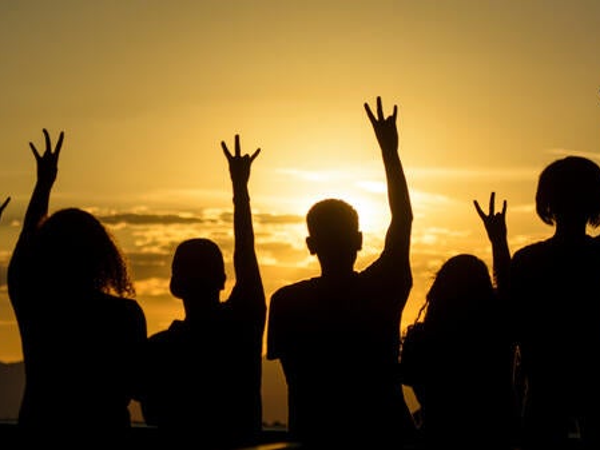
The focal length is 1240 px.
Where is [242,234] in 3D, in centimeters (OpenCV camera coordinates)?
(-27, 4, 579)

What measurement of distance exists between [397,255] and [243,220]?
2.86ft

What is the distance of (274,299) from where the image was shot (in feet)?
18.3

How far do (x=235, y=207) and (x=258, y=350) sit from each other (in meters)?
0.78

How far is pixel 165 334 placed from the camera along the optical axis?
222 inches

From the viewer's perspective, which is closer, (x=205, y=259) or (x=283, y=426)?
(x=205, y=259)

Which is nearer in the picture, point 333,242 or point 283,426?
point 333,242

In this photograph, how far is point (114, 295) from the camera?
5.22 meters

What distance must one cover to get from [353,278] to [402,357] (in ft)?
1.72

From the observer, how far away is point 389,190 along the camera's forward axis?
560 centimetres

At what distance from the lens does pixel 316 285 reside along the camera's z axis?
5480 millimetres

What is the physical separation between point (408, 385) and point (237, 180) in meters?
1.35

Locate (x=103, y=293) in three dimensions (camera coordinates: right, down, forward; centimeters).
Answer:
(-83, 29, 524)

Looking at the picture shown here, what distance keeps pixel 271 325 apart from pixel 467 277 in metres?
0.93

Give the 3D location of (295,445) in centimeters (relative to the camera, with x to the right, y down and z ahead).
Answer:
(-1, 55, 311)

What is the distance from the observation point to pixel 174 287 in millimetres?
5660

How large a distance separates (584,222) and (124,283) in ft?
8.09

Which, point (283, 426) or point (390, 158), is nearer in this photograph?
point (390, 158)

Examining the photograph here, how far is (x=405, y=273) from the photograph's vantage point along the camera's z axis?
5309 millimetres

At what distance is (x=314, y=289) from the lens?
5472 millimetres

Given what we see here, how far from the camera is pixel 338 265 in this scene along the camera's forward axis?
5451 mm
